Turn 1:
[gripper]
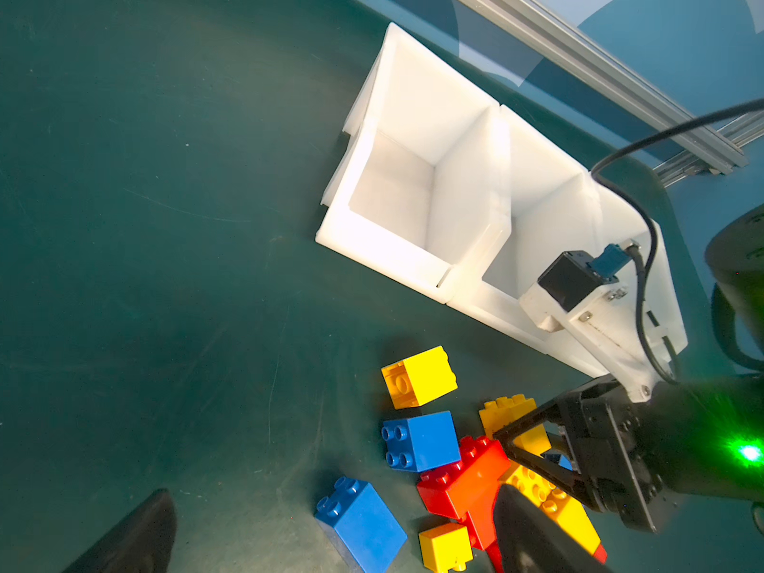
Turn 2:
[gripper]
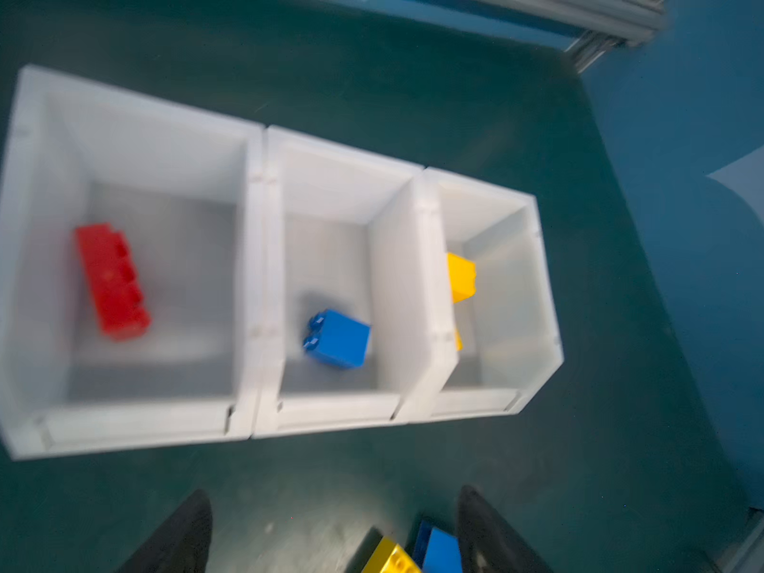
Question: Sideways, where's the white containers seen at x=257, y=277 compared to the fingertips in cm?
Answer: 4.3 cm left

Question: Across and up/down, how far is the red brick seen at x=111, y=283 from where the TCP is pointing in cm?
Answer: 13.6 cm left and 0.7 cm up

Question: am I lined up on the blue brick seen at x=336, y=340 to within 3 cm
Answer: Nope

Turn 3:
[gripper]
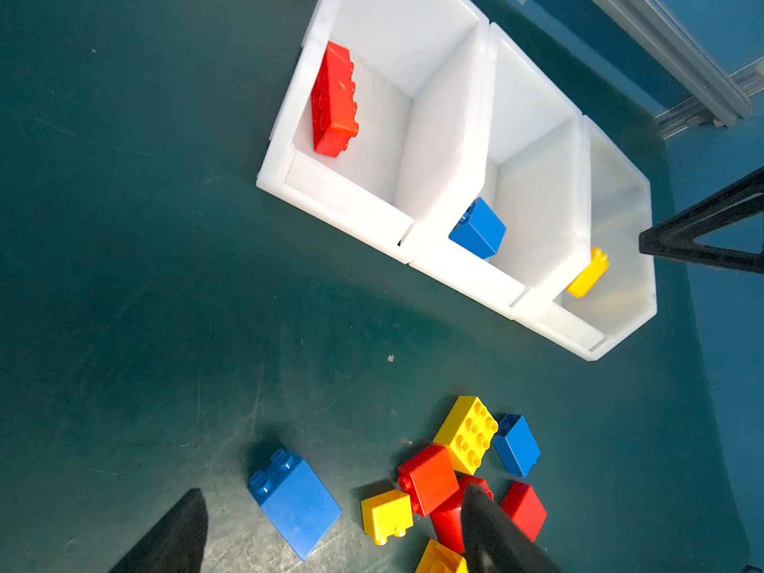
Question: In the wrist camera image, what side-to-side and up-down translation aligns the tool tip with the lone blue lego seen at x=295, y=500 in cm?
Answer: 2.1 cm left and 8.0 cm down

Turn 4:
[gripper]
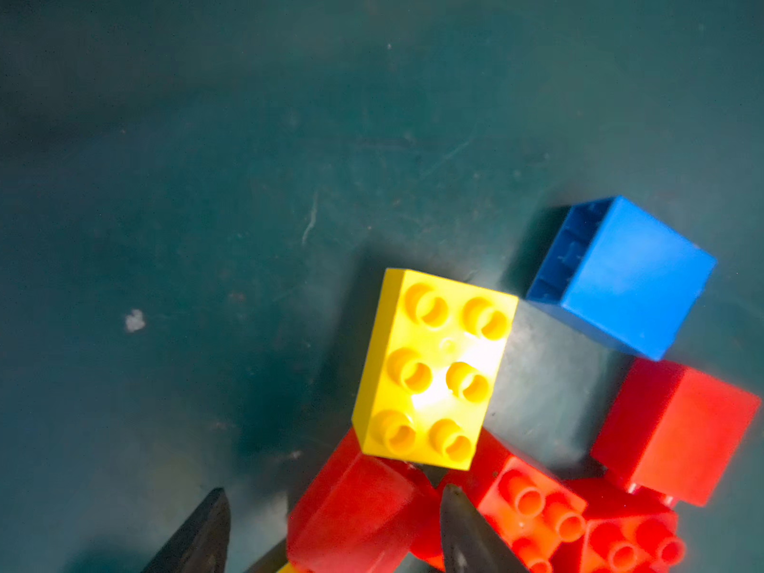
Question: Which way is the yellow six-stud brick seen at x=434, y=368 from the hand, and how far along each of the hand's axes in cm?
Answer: 2.6 cm right, 3.5 cm up and 0.5 cm forward

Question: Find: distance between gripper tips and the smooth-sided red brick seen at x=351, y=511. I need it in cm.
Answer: Around 0.9 cm

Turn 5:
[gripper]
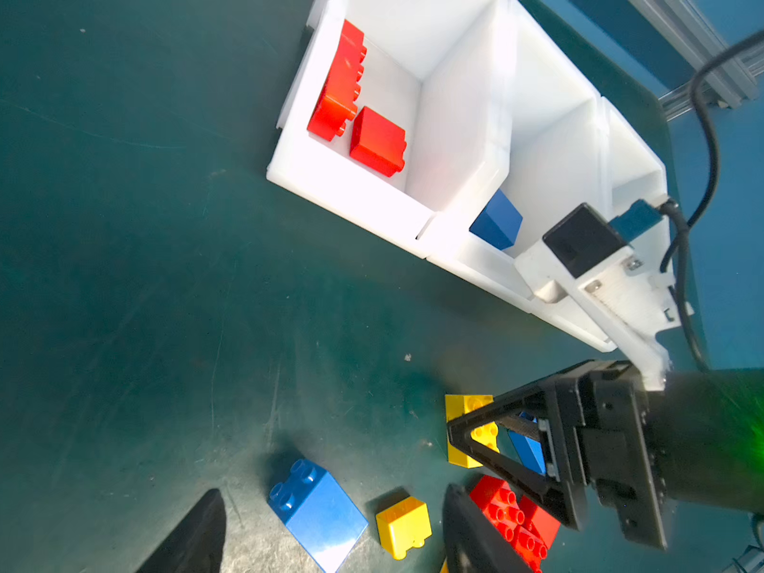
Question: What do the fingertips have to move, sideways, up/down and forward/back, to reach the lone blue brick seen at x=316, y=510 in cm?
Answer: 0.9 cm left, 7.4 cm down and 3.6 cm forward

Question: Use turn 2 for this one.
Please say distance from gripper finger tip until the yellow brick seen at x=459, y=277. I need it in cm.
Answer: Around 23.8 cm

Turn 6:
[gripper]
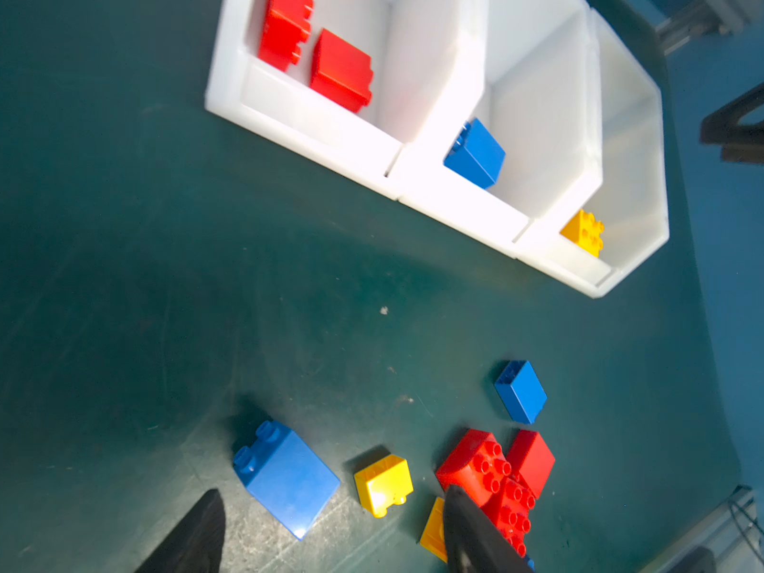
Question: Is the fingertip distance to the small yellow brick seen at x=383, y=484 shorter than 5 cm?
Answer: Nope

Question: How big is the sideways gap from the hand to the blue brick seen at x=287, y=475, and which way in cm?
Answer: 2.2 cm left

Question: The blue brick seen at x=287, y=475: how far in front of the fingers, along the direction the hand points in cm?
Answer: Around 3.7 cm

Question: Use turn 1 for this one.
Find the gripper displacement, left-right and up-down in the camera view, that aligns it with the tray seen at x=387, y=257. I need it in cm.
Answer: 4.1 cm right and 0.1 cm up

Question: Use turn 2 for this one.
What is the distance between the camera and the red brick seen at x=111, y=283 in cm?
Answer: Around 19.5 cm

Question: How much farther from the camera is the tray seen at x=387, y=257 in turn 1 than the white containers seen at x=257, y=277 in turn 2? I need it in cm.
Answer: 7.1 cm

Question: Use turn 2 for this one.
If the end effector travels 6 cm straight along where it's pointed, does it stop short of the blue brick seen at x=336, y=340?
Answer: Yep

